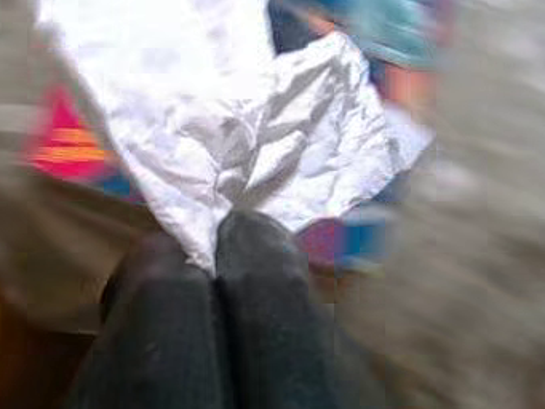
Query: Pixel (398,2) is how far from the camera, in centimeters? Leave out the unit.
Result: 28.4
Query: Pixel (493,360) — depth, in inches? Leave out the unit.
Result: 10.8
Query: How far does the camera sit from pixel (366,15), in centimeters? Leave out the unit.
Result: 28.0
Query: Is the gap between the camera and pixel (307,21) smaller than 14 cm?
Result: Nope
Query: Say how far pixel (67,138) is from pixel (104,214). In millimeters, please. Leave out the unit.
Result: 35
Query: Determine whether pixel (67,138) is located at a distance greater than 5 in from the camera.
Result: Yep
